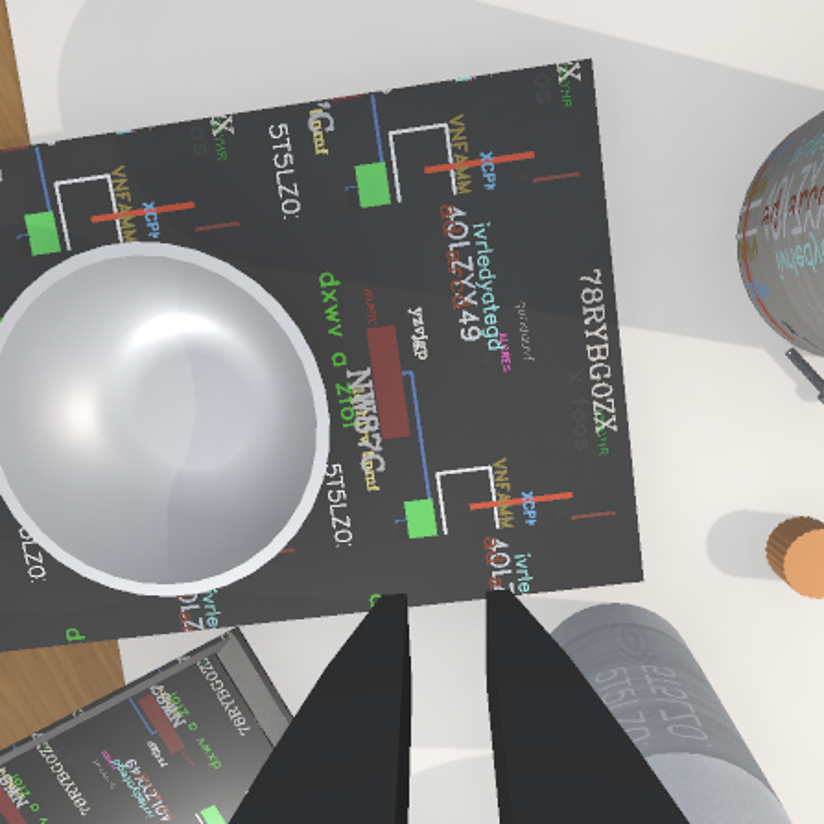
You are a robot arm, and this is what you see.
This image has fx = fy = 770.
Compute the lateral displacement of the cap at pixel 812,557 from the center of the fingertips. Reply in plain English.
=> For the cap at pixel 812,557: 9.9 cm to the right.
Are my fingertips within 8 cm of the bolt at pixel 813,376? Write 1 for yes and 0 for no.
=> 0
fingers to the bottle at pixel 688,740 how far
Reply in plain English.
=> Something like 7.6 cm.
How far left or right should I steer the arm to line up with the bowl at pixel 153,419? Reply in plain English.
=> Maybe 7.6 cm to the left.
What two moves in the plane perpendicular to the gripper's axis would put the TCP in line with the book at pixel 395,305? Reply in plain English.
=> Adjust 1.1 cm to the left and 1.7 cm up.
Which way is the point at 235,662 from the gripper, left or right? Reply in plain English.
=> left
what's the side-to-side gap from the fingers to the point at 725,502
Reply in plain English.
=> Just about 8.1 cm to the right.
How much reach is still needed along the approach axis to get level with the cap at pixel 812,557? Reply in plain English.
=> Close to 9.0 cm.
